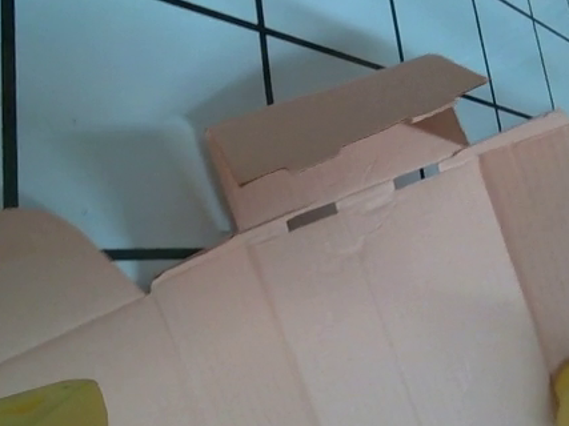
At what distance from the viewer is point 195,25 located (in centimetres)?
21.4

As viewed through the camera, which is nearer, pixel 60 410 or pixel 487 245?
pixel 60 410

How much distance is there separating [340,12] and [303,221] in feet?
0.433

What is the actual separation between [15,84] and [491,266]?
0.181 m

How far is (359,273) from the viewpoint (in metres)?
0.201

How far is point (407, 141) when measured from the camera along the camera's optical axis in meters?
0.201

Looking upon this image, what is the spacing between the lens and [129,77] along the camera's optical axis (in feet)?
0.624

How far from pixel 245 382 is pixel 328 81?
146 mm

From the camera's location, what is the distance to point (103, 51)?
0.612ft

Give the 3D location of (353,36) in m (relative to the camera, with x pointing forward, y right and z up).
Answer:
(0.276, 0.037, 0.093)

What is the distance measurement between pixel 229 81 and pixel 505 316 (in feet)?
0.485

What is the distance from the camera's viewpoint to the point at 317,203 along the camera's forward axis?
20.0cm

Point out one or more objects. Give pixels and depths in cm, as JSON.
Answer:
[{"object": "flat paper box", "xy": [367, 334], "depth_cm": 20.0}]

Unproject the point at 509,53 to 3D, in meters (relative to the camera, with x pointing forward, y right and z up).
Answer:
(0.393, 0.174, 0.123)

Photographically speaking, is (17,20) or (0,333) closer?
(0,333)

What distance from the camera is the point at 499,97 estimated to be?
365 millimetres

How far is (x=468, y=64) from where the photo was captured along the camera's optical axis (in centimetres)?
34.8

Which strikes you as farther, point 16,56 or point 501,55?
point 501,55
